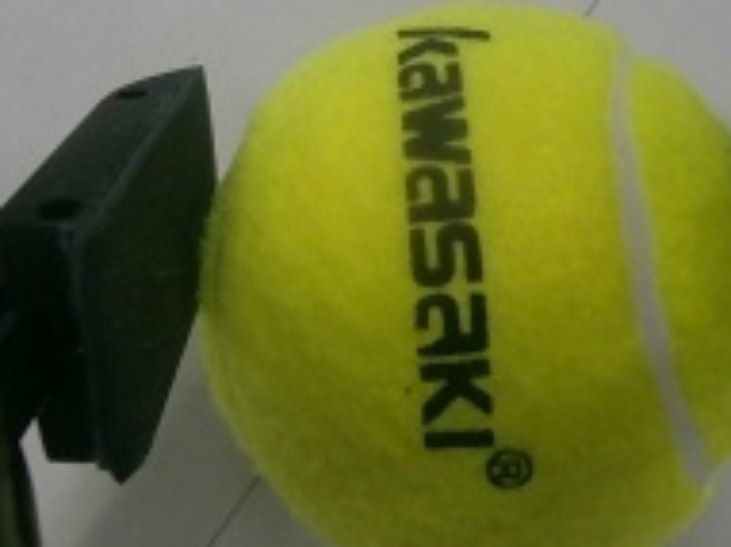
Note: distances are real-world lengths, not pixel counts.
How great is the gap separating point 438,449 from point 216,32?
90 millimetres

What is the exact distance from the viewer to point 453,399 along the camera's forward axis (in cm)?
6.4

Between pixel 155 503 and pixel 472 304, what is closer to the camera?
pixel 472 304

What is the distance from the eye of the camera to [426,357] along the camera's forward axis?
64 mm

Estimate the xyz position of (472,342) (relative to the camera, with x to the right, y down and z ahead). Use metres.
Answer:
(0.008, 0.005, 0.063)

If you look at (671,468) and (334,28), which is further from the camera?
(334,28)

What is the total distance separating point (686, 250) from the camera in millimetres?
66

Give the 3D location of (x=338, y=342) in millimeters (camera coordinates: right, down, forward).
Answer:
(-2, 5, 66)

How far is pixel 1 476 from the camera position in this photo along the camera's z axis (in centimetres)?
5.8

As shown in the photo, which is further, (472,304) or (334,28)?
(334,28)

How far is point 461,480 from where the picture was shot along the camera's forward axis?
0.217 feet

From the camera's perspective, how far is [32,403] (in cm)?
8.0

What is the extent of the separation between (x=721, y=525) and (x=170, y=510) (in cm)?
8.5

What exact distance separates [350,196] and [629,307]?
0.024 m

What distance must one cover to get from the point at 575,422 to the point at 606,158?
0.021 metres

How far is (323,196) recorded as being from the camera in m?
0.068

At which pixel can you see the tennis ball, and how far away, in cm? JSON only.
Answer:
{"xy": [491, 296], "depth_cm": 6.2}

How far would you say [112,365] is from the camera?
0.080 meters
